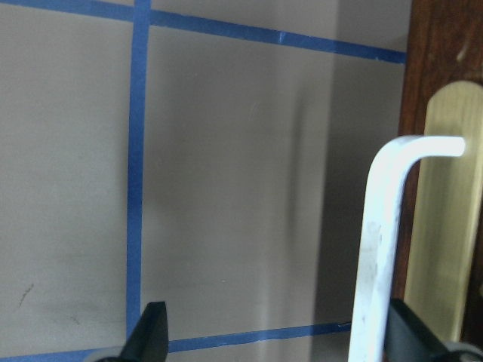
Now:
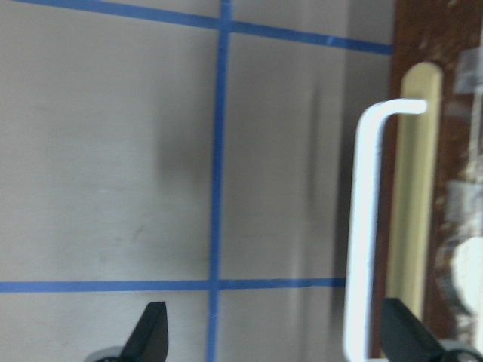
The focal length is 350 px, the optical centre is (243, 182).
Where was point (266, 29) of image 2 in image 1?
[199, 23]
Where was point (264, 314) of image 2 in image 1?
out of view
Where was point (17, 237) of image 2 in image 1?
out of view
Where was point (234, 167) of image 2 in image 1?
[158, 202]
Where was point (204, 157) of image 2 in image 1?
[117, 190]
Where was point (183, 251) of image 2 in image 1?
[90, 313]
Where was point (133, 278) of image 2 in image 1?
[20, 353]
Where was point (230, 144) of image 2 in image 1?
[152, 173]
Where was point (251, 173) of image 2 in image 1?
[181, 209]
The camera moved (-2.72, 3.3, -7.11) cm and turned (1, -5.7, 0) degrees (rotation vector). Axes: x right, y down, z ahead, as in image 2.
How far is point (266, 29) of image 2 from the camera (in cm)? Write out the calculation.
Same point in image 1: (199, 23)
Lens distortion: small
Corrected for the turn = (199, 23) rotated by (-1, 5.7, 0) degrees = (234, 31)
Disparity in x = 234 − 266 = -32 px
Pixels from centre = 234 − 243 = -9 px
Depth = (focal length × move right − pixels from centre × move ahead) ÷ disparity = (350 × (-2.72) − (-9) × (-7.11)) ÷ (-32) = (-952 − 63.99) ÷ (-32) = -1015.99 ÷ (-32) = 31.7 cm
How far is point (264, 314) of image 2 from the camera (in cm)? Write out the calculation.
Same point in image 1: out of view, so can't triangulate
Depth ≈ 35.5 cm
